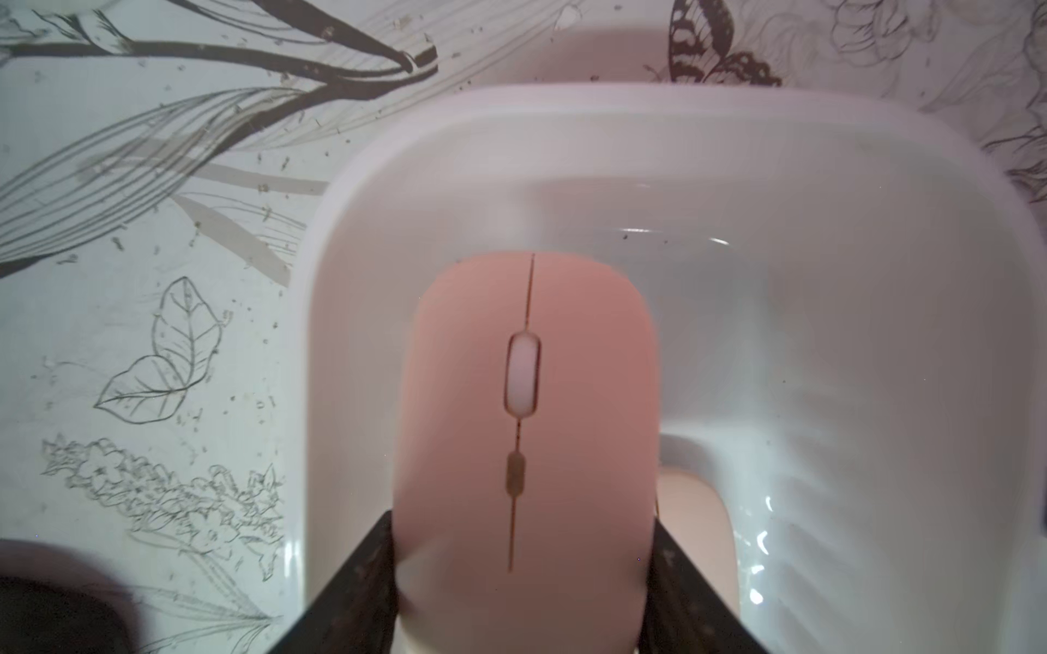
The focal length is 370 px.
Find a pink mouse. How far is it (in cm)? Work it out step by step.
Position in the image: (525, 482)
Edge pixels: (396, 448), (657, 460)
Apparent span = √((657 − 396)² + (460 − 448)²) = 261 px
True span ≈ 5.5 cm
Depth = focal length × true span / apparent span = 370 × 5.5 / 261 = 7.8 cm
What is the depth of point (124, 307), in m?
0.15
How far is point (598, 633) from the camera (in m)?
0.07
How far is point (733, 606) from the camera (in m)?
0.12
